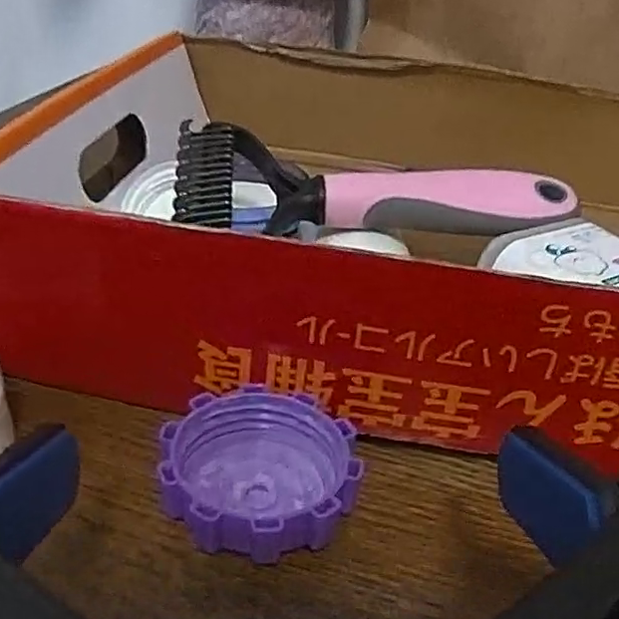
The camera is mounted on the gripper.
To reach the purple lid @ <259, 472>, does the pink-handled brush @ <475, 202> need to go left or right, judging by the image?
left

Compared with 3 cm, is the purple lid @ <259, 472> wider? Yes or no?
yes

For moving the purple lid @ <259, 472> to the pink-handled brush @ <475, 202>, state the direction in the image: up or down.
up

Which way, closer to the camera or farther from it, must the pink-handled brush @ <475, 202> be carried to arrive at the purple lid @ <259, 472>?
closer

